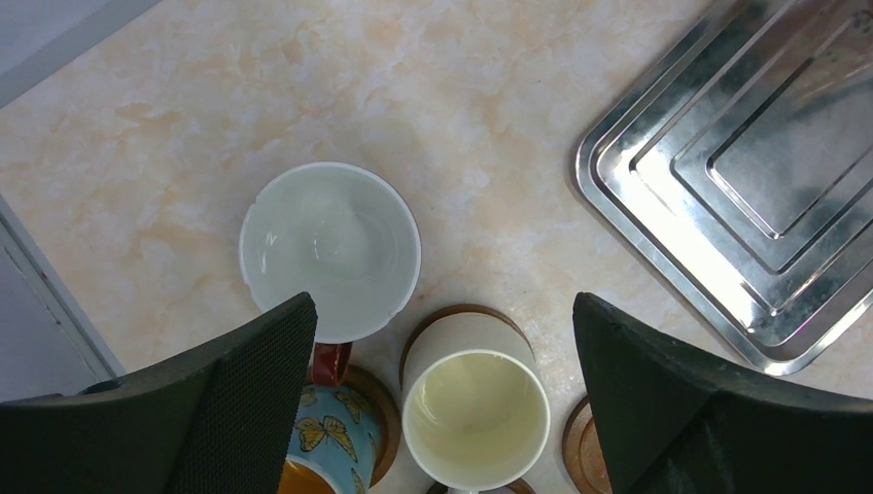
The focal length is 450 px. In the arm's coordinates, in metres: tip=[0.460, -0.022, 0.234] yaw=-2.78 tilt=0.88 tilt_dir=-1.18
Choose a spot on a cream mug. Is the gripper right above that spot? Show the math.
Cream mug: at (474, 416)
Going straight down, the gripper lands at: (452, 272)
Gap right in the picture: about 0.017 m
Gap up in the picture: about -0.116 m
Picture right, in the arm's axes = (cos(yaw), sin(yaw)) = (cos(-2.78), sin(-2.78)) = (-0.935, -0.354)
Picture up, in the arm's axes = (-sin(yaw), cos(yaw)) = (0.354, -0.935)
Move = gap right * picture right + gap up * picture up = 0.017 * (-0.935, -0.354) + (-0.116) * (0.354, -0.935) = (-0.057, 0.102) m
Goal = tip + move = (0.460, -0.022) + (-0.057, 0.102) = (0.403, 0.080) m
Distance to move = sqrt((-0.057)^2 + 0.102^2) = 0.117 m
Lined up (within 0.02 m)? 0.117 >= 0.02, so no
